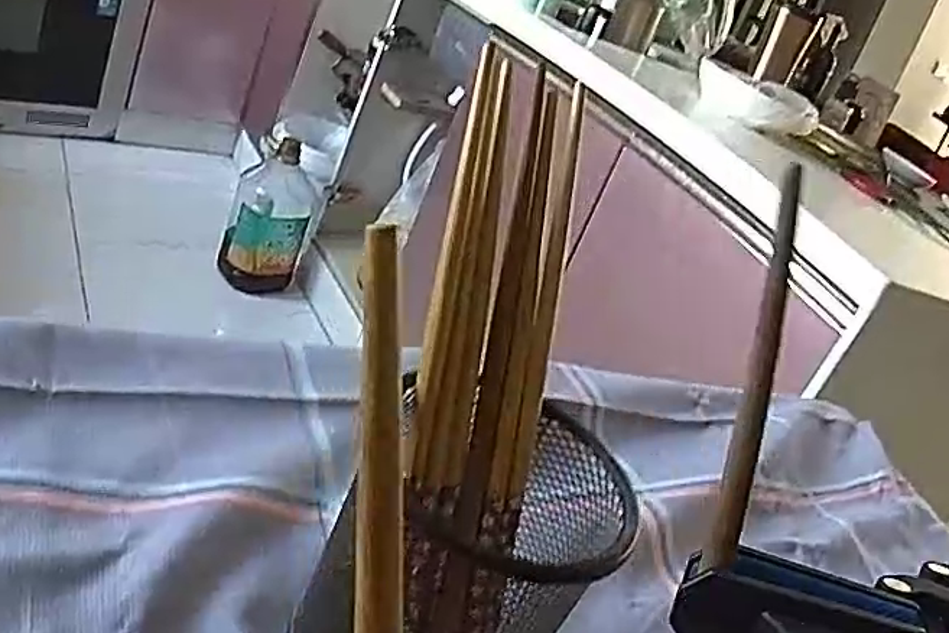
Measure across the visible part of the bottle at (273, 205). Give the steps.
Physical span ≈ 35.2 cm
Edges: (245, 290), (297, 137)
Apparent span = √((297 - 245)² + (290 - 137)²) = 162 px
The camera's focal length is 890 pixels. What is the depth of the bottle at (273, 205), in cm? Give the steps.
Distance = focal length · physical span / apparent span = 890 · 35.2 / 162 = 193.4 cm
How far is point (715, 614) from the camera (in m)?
0.170
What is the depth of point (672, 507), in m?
0.432
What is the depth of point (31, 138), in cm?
220.8
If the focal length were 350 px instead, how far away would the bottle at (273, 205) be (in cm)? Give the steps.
Distance = focal length · physical span / apparent span = 350 · 35.2 / 162 = 76.0 cm
